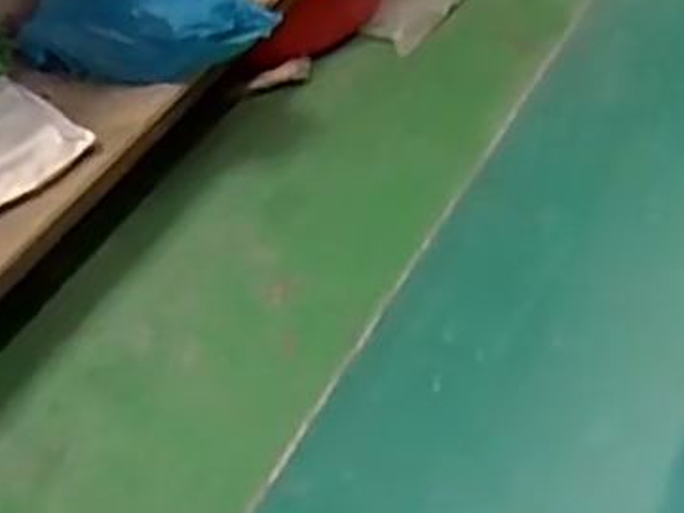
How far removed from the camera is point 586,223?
1.112 ft

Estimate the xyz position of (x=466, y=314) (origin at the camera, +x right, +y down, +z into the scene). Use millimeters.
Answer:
(37, 17, 321)

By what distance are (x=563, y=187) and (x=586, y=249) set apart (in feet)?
0.086

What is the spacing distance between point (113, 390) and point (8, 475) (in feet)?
0.486

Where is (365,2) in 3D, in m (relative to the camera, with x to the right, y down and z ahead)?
(0.032, -0.342, 1.437)

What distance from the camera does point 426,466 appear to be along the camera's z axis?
290mm

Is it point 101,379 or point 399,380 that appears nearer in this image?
point 399,380

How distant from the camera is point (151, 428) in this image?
1.210 m

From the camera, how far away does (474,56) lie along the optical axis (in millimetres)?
1498

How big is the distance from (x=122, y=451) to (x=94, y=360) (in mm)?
111

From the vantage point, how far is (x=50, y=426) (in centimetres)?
119.5

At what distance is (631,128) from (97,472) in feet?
3.109

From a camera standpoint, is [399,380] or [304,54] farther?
[304,54]

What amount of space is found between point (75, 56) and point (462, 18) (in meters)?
0.606

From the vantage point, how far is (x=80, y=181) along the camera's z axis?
111.8 cm

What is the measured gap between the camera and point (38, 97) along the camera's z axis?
1.187 meters

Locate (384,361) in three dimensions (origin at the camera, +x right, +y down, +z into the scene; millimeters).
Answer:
(12, 31, 312)

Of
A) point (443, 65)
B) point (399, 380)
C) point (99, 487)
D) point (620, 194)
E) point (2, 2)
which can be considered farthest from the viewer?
point (443, 65)

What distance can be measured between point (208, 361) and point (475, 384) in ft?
3.054

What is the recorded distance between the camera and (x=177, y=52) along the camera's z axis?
114.5 centimetres

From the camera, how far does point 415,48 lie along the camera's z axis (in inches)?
60.67

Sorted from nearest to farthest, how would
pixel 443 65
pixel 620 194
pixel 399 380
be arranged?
pixel 399 380 → pixel 620 194 → pixel 443 65

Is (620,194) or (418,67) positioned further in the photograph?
(418,67)
